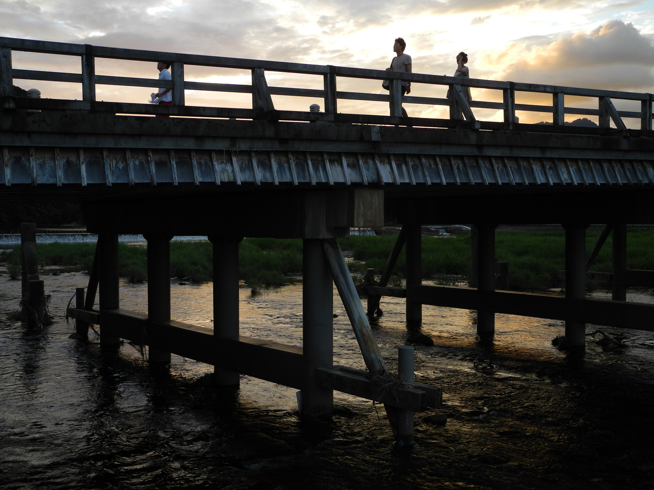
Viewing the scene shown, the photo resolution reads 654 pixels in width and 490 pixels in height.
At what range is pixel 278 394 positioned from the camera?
473 inches

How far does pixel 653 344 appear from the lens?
16.6 meters

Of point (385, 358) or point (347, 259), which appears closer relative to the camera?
point (385, 358)

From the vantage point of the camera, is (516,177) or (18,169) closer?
(18,169)

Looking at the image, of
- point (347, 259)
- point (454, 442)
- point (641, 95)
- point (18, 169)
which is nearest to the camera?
point (18, 169)

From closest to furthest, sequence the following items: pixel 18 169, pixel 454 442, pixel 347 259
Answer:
pixel 18 169, pixel 454 442, pixel 347 259

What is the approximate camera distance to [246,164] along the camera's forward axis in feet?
29.1

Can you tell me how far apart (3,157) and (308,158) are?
12.5ft

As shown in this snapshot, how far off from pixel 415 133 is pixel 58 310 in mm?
16608

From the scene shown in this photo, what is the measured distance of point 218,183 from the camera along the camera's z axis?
8.53m

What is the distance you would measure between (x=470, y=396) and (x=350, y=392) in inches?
137

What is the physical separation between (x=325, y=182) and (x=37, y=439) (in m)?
5.65

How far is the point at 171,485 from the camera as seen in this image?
8148 mm

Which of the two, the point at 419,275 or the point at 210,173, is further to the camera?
the point at 419,275

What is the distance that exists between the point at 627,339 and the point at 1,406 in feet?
48.3

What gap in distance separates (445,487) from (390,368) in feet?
18.8

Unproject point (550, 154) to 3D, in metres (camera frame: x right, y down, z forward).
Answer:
(3.76, -1.53, 11.16)

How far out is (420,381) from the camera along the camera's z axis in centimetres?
1255

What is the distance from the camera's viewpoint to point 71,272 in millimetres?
35375

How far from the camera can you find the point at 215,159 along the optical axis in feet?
28.2

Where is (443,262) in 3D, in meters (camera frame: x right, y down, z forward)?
(5.98, 0.92, 34.12)

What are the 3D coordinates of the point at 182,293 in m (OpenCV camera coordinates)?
(-5.82, 1.95, 26.72)

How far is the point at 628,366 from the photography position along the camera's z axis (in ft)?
46.2
